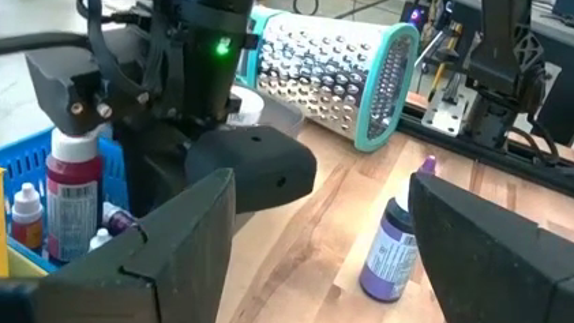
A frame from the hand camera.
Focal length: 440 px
Query: how much to nudge the hand left or right for the white cap at pixel [75, 149]
(Unit: mm)
Result: 138 left
Query: Give the along-axis distance from the fingertip plane to the white cap at pixel [75, 149]. (Unit: mm) Digits only.
Result: 148
